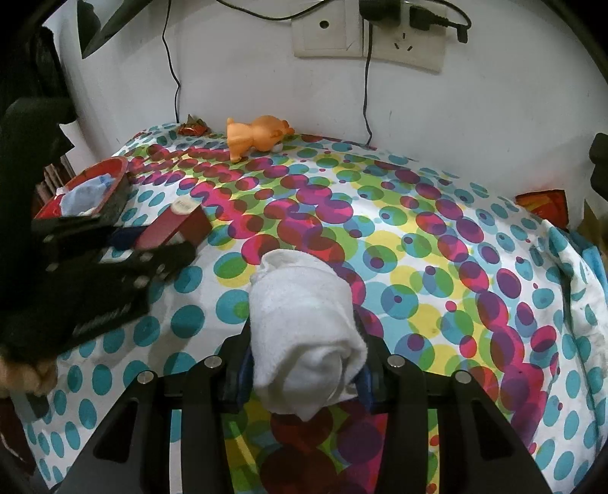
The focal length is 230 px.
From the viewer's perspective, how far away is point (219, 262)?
0.532 ft

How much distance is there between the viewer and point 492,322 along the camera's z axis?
0.11 meters

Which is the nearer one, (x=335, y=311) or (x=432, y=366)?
(x=335, y=311)

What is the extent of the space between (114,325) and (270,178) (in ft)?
0.64

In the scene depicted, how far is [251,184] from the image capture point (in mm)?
223

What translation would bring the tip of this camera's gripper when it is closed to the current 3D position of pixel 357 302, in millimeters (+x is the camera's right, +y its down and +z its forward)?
(31, -10, 7)

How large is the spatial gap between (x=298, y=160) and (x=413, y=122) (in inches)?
5.57

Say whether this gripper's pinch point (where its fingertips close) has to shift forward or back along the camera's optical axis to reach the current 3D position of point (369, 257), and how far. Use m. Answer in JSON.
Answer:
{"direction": "forward", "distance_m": 0.027}

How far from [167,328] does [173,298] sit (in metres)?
0.02

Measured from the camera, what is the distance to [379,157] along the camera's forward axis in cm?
24.4

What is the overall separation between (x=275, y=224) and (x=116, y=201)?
203mm

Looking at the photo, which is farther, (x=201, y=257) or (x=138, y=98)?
(x=138, y=98)

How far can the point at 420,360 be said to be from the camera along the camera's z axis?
0.11m

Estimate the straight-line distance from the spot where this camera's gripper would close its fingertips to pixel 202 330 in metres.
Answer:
0.06

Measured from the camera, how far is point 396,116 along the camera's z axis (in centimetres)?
21.6

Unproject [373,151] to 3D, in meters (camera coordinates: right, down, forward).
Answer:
(0.084, -0.129, 0.253)

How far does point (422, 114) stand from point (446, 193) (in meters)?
0.09

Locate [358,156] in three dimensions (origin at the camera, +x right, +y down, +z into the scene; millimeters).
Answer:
(64, -118, 247)

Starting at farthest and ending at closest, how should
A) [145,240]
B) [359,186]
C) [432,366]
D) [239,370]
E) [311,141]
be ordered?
[311,141]
[359,186]
[145,240]
[432,366]
[239,370]

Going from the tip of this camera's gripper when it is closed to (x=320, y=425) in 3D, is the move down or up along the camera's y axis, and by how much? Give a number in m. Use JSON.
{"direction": "down", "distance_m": 0.045}

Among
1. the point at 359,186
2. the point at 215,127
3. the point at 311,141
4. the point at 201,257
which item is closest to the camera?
the point at 201,257

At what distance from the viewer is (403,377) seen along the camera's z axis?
67 mm

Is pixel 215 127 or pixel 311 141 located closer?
pixel 311 141

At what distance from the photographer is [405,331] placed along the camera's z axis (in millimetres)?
121

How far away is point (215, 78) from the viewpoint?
0.885ft

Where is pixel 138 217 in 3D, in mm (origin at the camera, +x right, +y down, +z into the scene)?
(-184, -46, 210)

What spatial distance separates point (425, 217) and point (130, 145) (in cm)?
51.4
